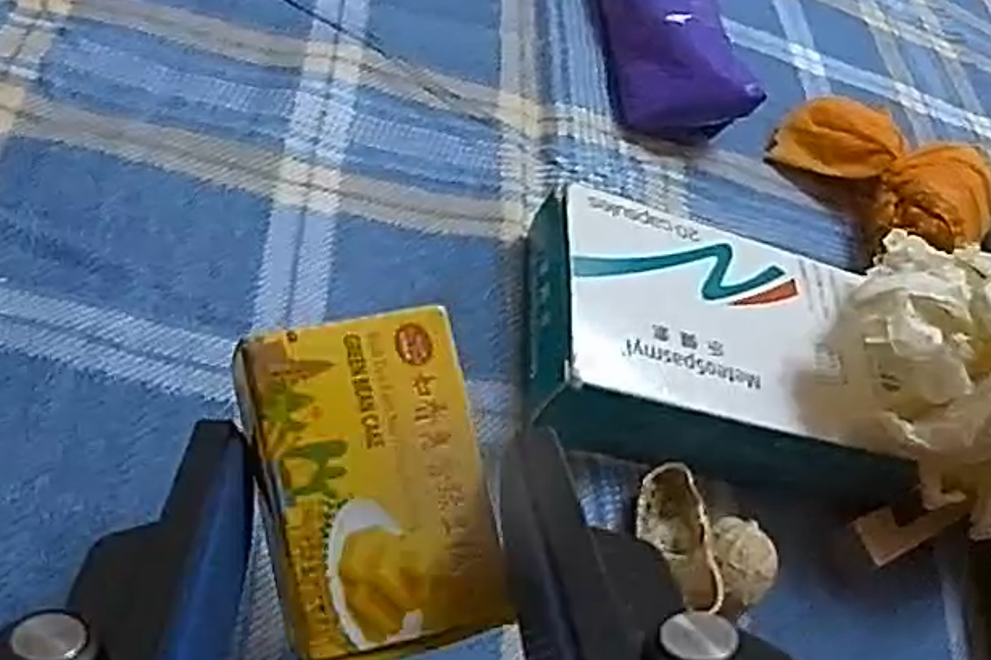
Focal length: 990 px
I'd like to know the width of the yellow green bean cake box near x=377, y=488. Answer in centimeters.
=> About 2.6 centimeters
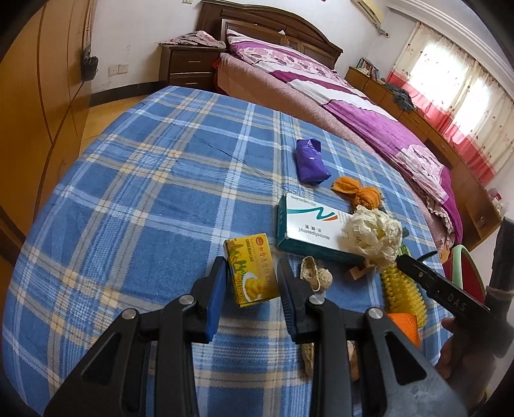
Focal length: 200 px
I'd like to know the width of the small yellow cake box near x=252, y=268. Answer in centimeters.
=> About 2.5 centimeters
